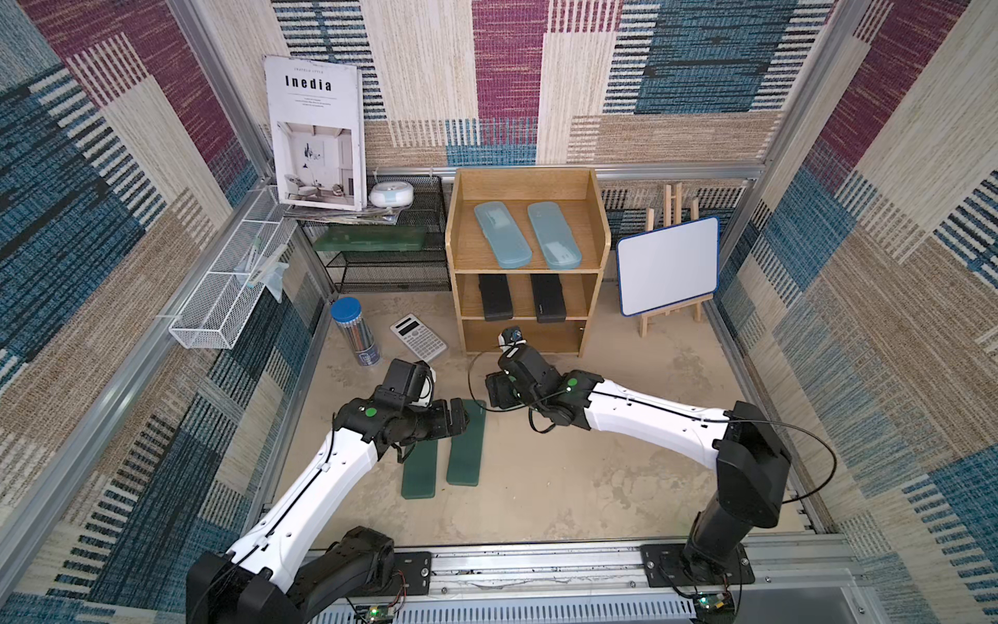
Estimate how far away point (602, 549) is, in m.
0.789
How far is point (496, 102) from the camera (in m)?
0.844
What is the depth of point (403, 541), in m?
0.794
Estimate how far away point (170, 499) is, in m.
0.673
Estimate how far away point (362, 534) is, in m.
0.674
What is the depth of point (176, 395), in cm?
68.9
